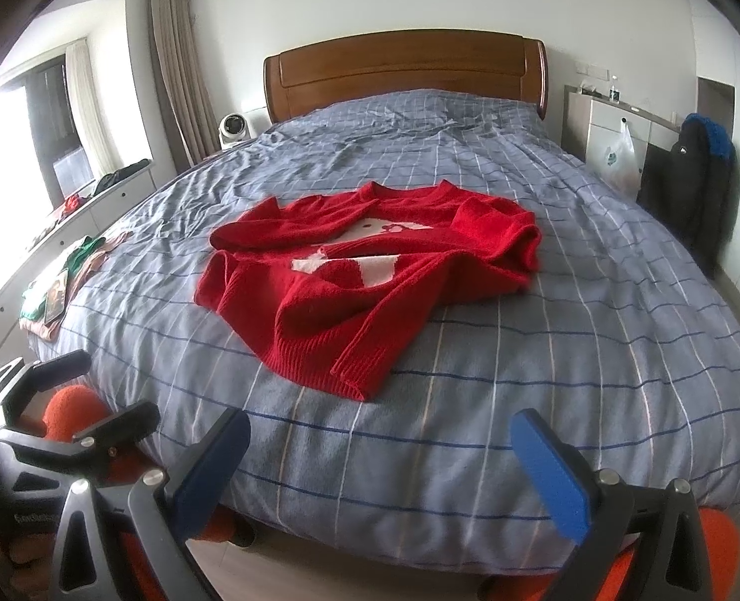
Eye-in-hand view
The distance from the camera to point (365, 349) is 23.4 centimetres.
The distance from the camera to point (293, 308) is 25.7 centimetres.
The distance from the camera to point (442, 412) is 21.1 centimetres.
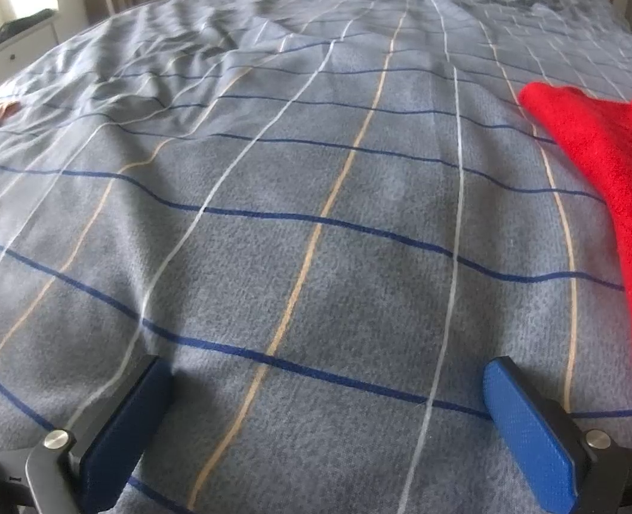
The distance from the camera to point (167, 156) is 18.0 centimetres.
The distance from the camera to point (139, 132) is 20.5 centimetres.
The distance from the camera to point (24, 259) is 13.3 centimetres.
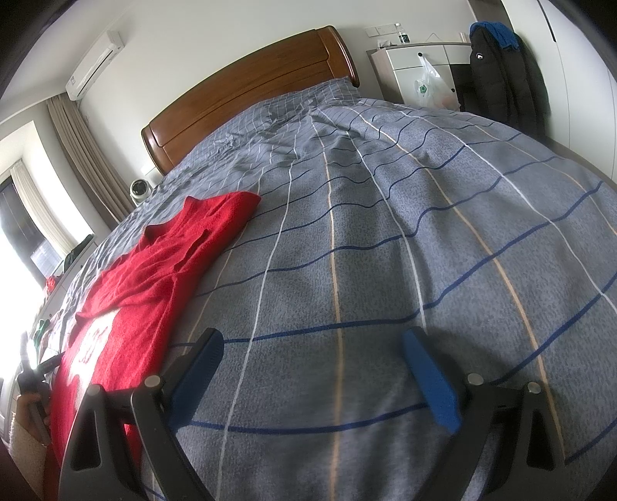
The distance from the camera to point (304, 447) is 7.1 centimetres.
The distance from the camera to point (277, 452) is 7.1 centimetres.
The distance from the camera to point (319, 118) is 55.8 centimetres.
